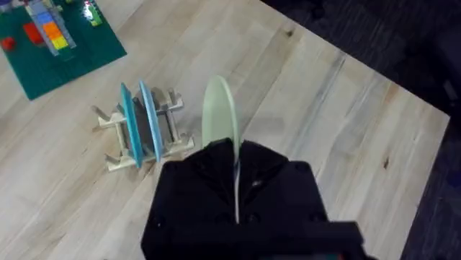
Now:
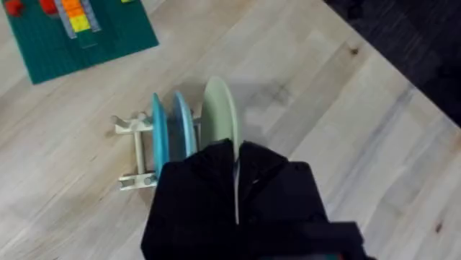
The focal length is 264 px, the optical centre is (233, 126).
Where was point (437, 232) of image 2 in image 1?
[385, 167]
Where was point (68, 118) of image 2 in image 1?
[60, 122]
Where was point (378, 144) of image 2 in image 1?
[322, 104]
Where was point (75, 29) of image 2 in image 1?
[57, 48]
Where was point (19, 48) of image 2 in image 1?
[15, 74]
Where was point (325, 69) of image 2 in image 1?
[266, 51]
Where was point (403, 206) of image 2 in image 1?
[352, 150]
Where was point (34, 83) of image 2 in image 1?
[30, 99]
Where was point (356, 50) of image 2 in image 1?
[290, 32]
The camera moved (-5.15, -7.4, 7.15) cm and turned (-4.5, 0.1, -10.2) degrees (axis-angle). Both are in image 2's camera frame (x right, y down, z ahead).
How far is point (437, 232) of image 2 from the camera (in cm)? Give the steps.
Match in image 1: (385, 167)
Lens distortion: small
Without the rotation = (385, 167) rotated by (4.5, -0.1, 10.2) degrees = (375, 172)
Shift in x = 375 - 437 = -62 px
Pixels from centre = 375 - 233 = 142 px
Depth = (focal length * move right - pixels from centre * move ahead) / shift = (264 * (-5.15) - 142 * 7.15) / (-62) = (-1359.6 - 1015.3) / (-62) = -2374.9 / (-62) = 38.3 cm
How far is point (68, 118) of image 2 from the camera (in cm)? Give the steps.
Match in image 1: (60, 122)
Lens distortion: small
Without the rotation = (60, 122) rotated by (4.5, -0.1, 10.2) degrees = (63, 70)
Shift in y = 70 - 118 = -48 px
Pixels from centre = 70 - 126 = -56 px
Depth = (focal length * move down - pixels from centre * move ahead) / shift = (264 * (-7.4) - (-56) * 7.15) / (-48) = (-1953.6 - (-400.4)) / (-48) = -1553.2 / (-48) = 32.4 cm
